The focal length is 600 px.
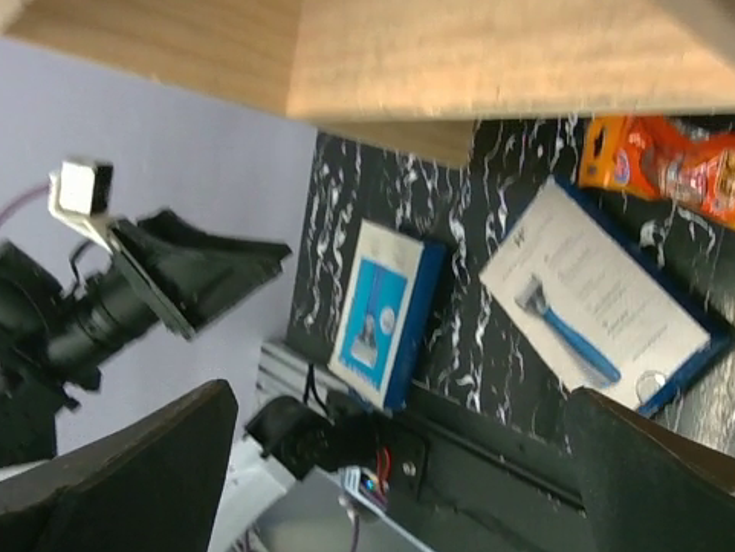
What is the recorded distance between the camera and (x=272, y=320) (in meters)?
0.965

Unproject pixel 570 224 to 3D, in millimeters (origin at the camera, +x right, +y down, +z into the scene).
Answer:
(166, -42, 483)

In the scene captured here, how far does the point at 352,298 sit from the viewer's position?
2.356ft

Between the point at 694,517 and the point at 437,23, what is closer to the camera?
the point at 694,517

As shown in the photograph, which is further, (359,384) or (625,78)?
(359,384)

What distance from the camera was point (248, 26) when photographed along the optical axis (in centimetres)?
46.8

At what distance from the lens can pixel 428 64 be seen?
36.5 centimetres

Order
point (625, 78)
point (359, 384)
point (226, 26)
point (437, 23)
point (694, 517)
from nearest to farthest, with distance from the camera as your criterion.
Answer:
point (694, 517), point (625, 78), point (437, 23), point (226, 26), point (359, 384)

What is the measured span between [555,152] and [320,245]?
39.2cm

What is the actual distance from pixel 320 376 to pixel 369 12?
0.514 metres

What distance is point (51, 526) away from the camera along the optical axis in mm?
72

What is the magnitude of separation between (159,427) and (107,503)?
2.3 centimetres

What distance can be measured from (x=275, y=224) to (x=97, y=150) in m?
0.264

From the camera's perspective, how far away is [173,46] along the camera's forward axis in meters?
0.437

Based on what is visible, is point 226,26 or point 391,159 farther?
point 391,159

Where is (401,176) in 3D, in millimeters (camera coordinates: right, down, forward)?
(41, -117, 718)

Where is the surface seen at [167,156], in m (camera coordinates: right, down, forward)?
(-0.267, -0.158, 0.827)

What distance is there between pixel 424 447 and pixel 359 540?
179 millimetres

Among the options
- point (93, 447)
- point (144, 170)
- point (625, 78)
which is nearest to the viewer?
point (93, 447)

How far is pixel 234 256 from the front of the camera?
17.80 inches

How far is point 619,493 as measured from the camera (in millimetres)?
103

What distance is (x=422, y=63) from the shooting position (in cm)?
36.9

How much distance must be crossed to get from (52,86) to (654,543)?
0.817m
